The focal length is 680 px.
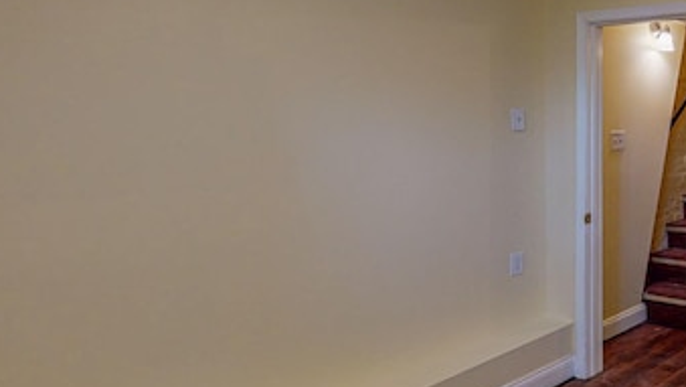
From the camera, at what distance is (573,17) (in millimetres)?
3741

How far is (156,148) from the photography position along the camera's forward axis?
7.50 feet

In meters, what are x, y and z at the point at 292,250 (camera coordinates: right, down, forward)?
(-0.19, 0.22, 2.66)

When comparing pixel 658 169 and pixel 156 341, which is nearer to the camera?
pixel 156 341

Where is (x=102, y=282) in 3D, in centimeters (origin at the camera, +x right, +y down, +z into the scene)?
(-75, 28, 218)

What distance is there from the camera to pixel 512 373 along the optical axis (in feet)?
11.2

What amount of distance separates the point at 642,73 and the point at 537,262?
5.91 ft

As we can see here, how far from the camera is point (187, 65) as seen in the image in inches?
92.5

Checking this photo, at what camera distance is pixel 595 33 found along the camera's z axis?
3.72 metres

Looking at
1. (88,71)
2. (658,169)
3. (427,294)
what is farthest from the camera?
(658,169)

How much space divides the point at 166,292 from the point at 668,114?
167 inches

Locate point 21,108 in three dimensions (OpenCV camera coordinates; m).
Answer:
(-0.91, -0.24, 2.01)

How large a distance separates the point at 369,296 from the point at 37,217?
55.4 inches

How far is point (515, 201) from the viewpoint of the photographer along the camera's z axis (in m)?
3.72

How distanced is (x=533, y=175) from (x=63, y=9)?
8.62 ft

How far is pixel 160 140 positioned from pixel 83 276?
494 mm

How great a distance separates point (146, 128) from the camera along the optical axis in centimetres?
226

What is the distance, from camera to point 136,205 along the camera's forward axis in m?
2.24

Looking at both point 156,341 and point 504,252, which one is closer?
point 156,341

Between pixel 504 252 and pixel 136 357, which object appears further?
pixel 504 252

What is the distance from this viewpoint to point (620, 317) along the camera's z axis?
467 cm

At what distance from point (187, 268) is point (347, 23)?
1.20 m

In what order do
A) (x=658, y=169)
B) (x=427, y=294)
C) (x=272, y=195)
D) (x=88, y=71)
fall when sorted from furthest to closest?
(x=658, y=169)
(x=427, y=294)
(x=272, y=195)
(x=88, y=71)
